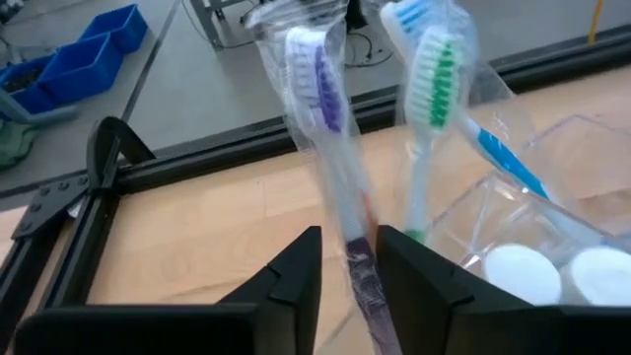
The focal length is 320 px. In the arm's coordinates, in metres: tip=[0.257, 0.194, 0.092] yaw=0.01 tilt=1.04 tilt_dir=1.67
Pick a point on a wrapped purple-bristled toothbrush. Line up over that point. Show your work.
Wrapped purple-bristled toothbrush: at (325, 108)
Spot straight below the gripper: (347, 236)
Error right in the picture ≈ -0.001 m
Error up in the picture ≈ 0.017 m
Picture right, in the arm's axes = (cos(yaw), sin(yaw)) = (cos(0.01), sin(0.01)) = (1.000, 0.010)
Picture up, in the arm's axes = (-sin(yaw), cos(yaw)) = (-0.010, 1.000)
Move = error right * picture right + error up * picture up = -0.001 * (1.000, 0.010) + 0.017 * (-0.010, 1.000) = (-0.001, 0.017) m
New position = tip + move = (0.257, 0.194) + (-0.001, 0.017) = (0.256, 0.211) m
Distance to move = sqrt((-0.001)^2 + 0.017^2) = 0.017 m
Lined up already (within 0.02 m)? 0.017 < 0.02, so yes
